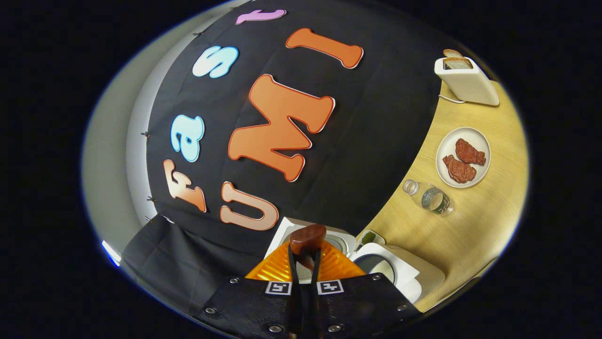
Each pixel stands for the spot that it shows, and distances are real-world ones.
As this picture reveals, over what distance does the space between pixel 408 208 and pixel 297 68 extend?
2.235 feet

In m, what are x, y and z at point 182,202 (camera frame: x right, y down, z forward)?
(-0.714, 0.199, 0.670)

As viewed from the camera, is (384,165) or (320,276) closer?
(320,276)

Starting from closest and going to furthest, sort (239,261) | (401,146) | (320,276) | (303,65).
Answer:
(320,276) → (303,65) → (401,146) → (239,261)

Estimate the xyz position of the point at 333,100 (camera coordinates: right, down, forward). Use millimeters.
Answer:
(107, -278, 452)

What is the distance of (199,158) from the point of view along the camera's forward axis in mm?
551

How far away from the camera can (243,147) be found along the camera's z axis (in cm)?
51.4

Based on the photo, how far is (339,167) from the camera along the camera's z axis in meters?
0.547

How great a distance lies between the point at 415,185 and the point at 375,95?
41.0cm

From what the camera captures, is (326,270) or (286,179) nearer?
(326,270)

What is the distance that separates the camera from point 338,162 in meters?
0.539

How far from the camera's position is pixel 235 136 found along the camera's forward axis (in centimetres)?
50.0

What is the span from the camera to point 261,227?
694mm

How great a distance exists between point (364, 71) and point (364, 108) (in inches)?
6.71

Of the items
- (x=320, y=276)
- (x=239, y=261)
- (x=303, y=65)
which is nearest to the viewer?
(x=320, y=276)

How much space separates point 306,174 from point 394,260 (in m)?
0.431

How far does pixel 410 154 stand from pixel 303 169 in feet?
1.531

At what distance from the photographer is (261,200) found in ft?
2.006

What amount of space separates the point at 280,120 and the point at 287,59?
10.80 inches

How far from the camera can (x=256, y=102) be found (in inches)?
17.80

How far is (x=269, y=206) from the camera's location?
625mm

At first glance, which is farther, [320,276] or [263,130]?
[263,130]

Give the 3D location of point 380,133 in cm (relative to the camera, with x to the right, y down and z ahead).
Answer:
(29.3, -16.8, 49.2)
